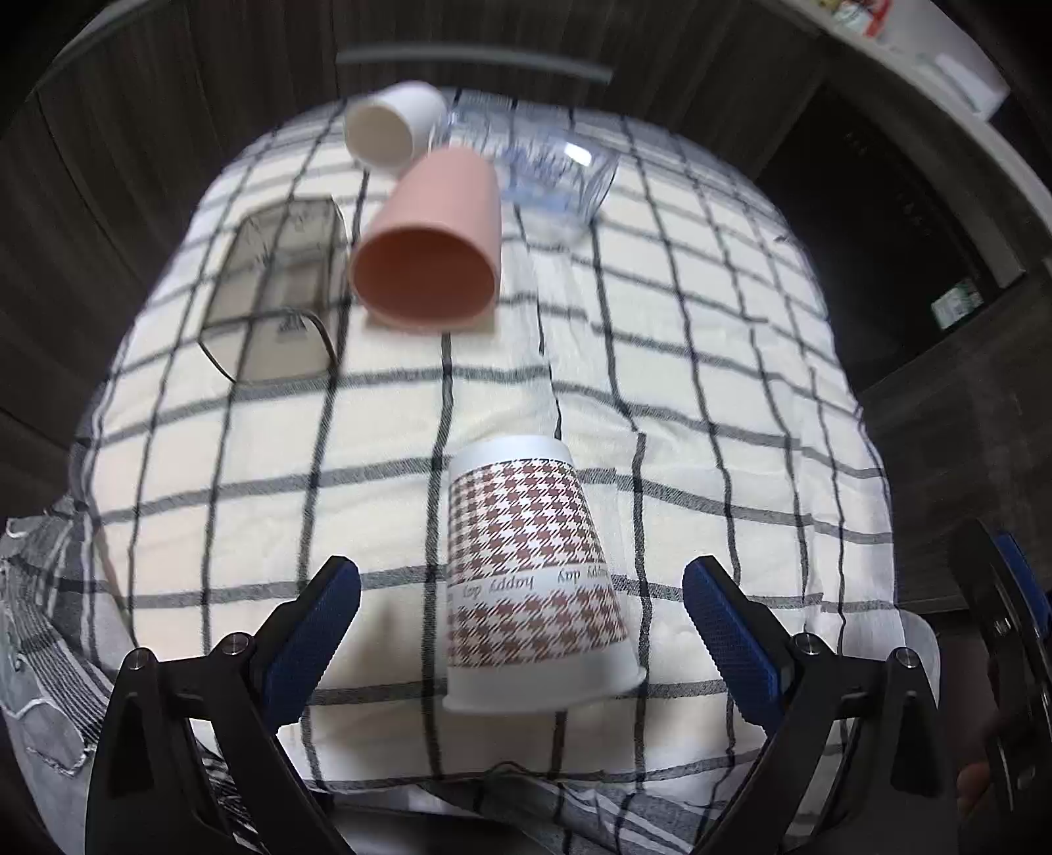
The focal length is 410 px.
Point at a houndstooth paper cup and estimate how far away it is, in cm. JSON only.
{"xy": [532, 578], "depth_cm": 11.9}
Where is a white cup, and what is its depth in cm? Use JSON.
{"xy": [388, 125], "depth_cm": 20.9}
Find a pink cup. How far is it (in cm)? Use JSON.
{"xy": [429, 246], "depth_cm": 19.5}
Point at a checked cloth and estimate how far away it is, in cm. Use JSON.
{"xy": [690, 369], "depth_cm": 23.3}
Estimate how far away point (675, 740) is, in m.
0.158
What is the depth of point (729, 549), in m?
0.198
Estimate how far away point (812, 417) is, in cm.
24.0
